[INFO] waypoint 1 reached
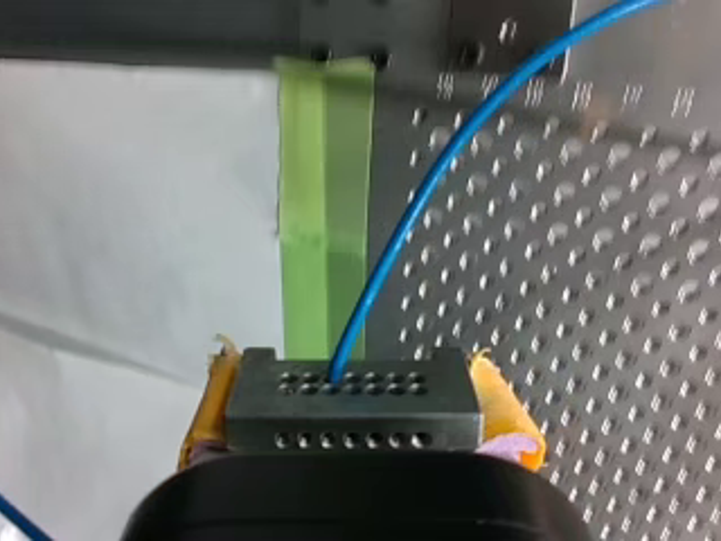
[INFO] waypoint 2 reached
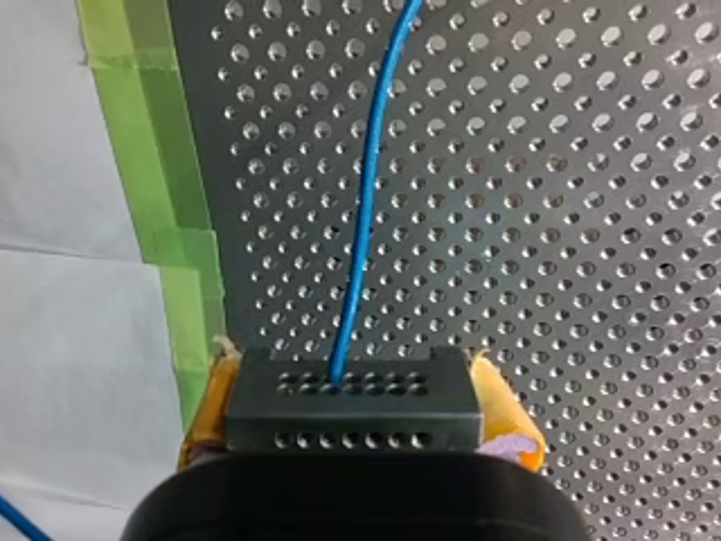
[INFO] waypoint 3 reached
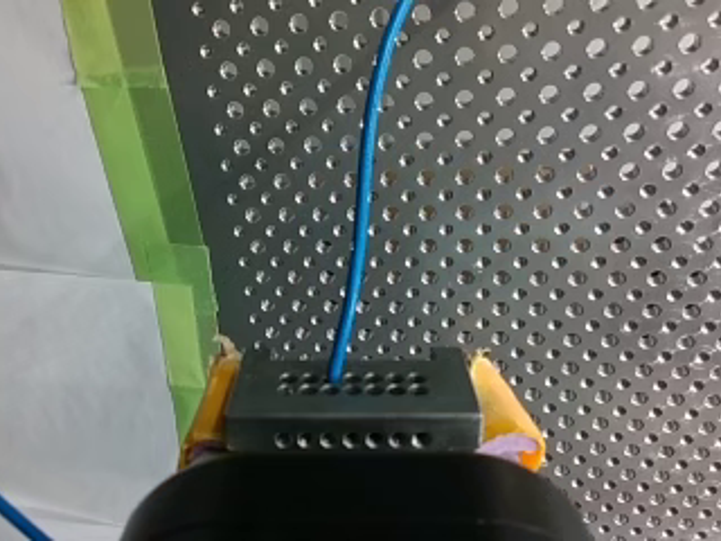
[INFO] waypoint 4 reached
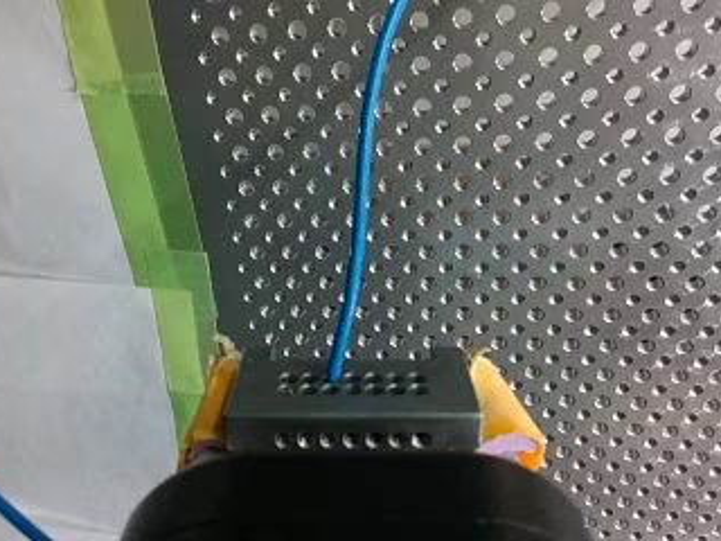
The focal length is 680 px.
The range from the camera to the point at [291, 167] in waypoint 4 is 0.37 m.
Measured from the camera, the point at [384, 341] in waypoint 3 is 0.41 m away.
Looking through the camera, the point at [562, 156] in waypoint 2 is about 0.35 m away.
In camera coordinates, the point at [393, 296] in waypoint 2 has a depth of 0.40 m.
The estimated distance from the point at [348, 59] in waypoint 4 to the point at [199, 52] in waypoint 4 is 0.08 m.
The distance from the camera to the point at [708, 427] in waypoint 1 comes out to 0.33 m.
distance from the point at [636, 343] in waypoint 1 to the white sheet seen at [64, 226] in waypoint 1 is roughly 0.34 m
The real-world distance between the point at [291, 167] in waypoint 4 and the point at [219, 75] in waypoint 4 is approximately 0.06 m.
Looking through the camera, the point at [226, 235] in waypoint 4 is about 0.40 m away.
